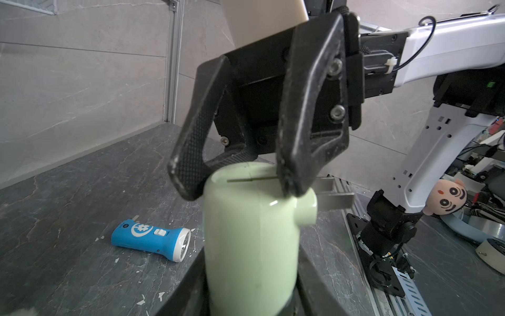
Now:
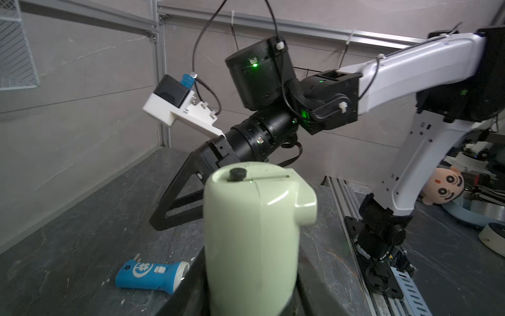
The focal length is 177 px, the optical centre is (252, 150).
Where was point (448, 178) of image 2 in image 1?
[451, 189]
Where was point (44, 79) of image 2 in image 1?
[58, 19]
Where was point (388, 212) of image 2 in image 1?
[399, 209]
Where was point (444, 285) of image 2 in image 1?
[443, 290]
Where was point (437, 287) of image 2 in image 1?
[437, 291]
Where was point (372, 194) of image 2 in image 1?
[381, 191]
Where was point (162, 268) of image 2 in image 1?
[163, 231]
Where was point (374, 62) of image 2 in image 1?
moved
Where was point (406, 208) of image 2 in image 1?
[418, 205]
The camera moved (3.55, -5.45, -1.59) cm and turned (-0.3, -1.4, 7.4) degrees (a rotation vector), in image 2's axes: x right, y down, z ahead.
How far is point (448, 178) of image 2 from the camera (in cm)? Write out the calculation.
Match in image 1: (451, 189)
Lens distortion: small
Without the rotation = (451, 189) rotated by (0.3, 1.4, -7.4) degrees = (464, 162)
Disparity in x = 464 - 448 = 16 px
Pixels from centre = 464 - 252 = 212 px
Depth = (focal length * move right - pixels from centre * move ahead) / disparity = (177 * 3.55 - 212 * (-1.59)) / 16 = (628.35 - (-337.08)) / 16 = 965.43 / 16 = 60.3 cm
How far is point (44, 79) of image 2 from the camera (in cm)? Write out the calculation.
Match in image 1: (58, 19)
Lens distortion: small, but non-square pixels can throw off triangulation
Depth: about 37.5 cm
